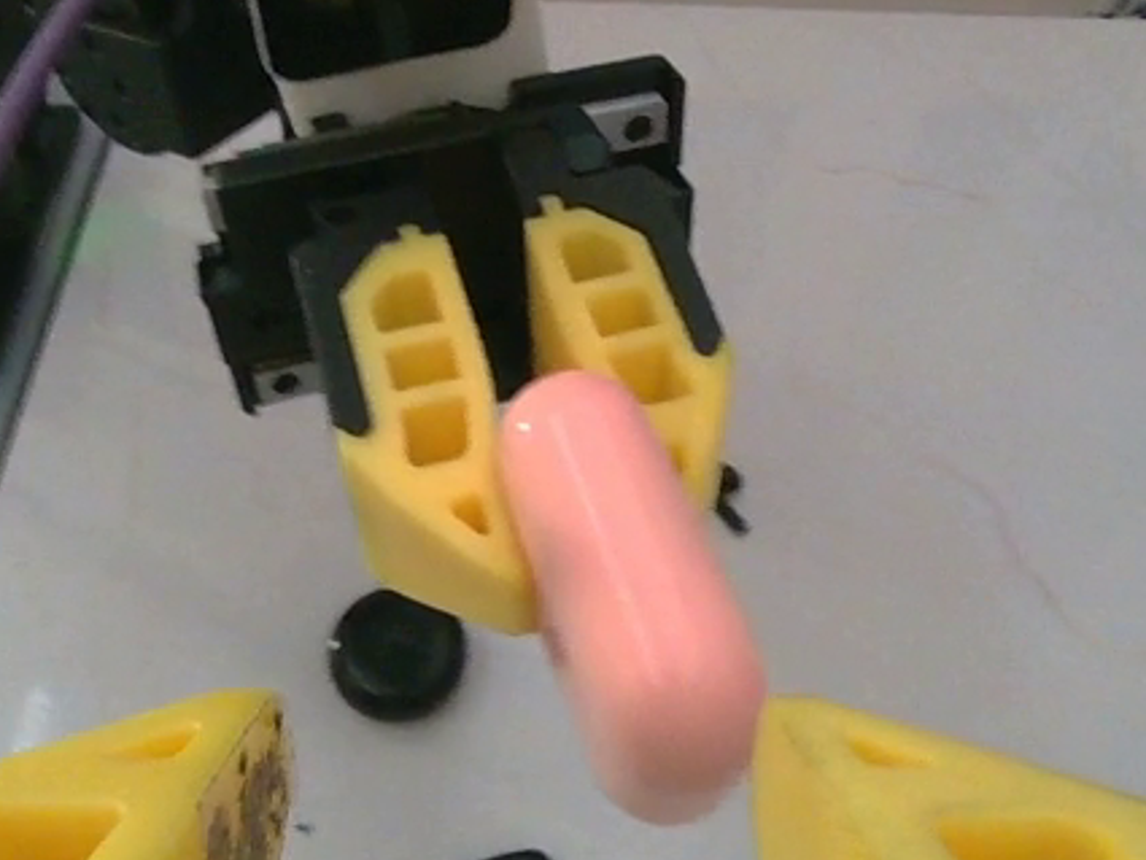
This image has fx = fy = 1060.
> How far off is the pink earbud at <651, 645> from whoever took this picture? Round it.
13 cm
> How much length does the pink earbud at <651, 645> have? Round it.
6 cm
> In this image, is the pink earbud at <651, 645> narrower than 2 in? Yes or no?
yes
